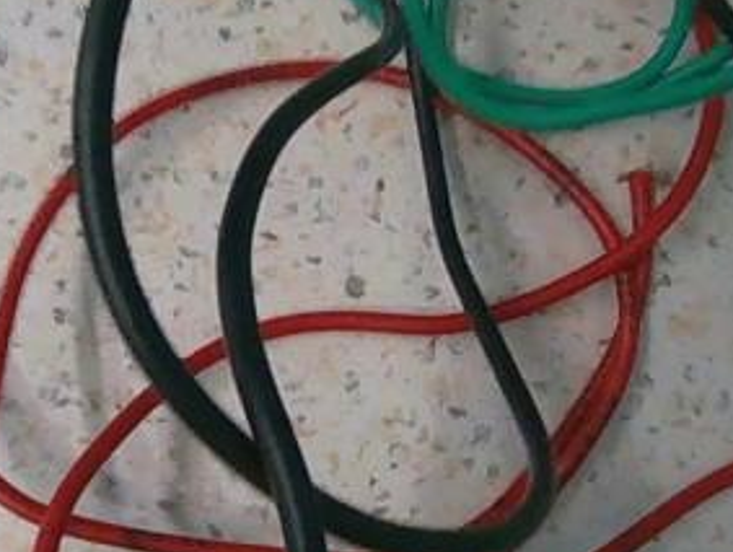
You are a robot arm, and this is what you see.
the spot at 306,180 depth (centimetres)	16.5
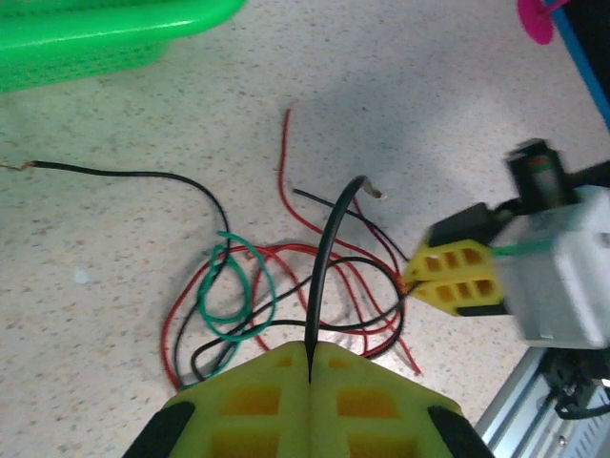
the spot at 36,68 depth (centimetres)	18.1
